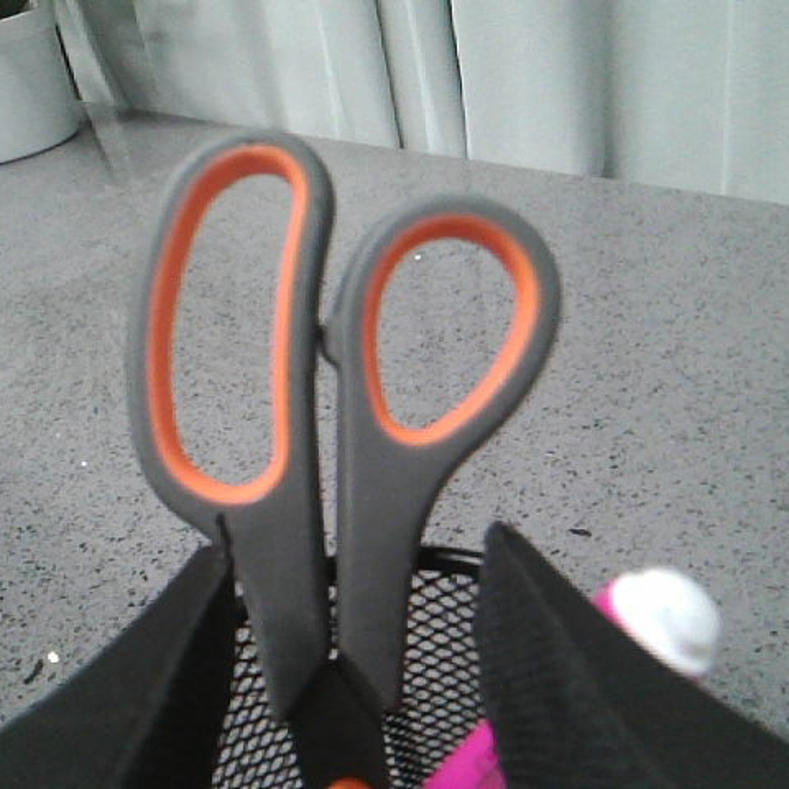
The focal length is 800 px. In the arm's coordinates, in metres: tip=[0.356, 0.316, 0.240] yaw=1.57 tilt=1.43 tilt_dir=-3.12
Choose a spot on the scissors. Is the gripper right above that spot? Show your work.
Scissors: at (393, 464)
Going straight down, the gripper lands at: (365, 596)
Gap right in the image ≈ 0.009 m
Gap up in the image ≈ -0.001 m
Image right, in the arm's axes = (cos(yaw), sin(yaw)) = (cos(1.57), sin(1.57)) = (0.001, 1.000)
Image up, in the arm's axes = (-sin(yaw), cos(yaw)) = (-1.000, 0.001)
Move = gap right × image right + gap up × image up = 0.009 × (0.001, 1.000) + (-0.001) × (-1.000, 0.001) = (0.001, 0.009) m
Target = tip + move = (0.356, 0.316) + (0.001, 0.009) = (0.357, 0.325) m
Distance to move = √(0.001² + 0.009²) = 0.009 m
Lined up (within 0.02 m)? 0.009 < 0.02, so yes
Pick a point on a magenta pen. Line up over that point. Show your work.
Magenta pen: at (656, 604)
Going straight down, the gripper lands at: (365, 596)
Gap right in the image ≈ 0.046 m
Gap up in the image ≈ 0.016 m
Image right, in the arm's axes = (cos(yaw), sin(yaw)) = (cos(1.57), sin(1.57)) = (0.001, 1.000)
Image up, in the arm's axes = (-sin(yaw), cos(yaw)) = (-1.000, 0.001)
Move = gap right × image right + gap up × image up = 0.046 × (0.001, 1.000) + 0.016 × (-1.000, 0.001) = (-0.016, 0.046) m
Target = tip + move = (0.356, 0.316) + (-0.016, 0.046) = (0.340, 0.362) m
Distance to move = √((-0.016)² + 0.046²) = 0.049 m
Lined up before moving (within 0.02 m)? 0.049 ≥ 0.02, so no
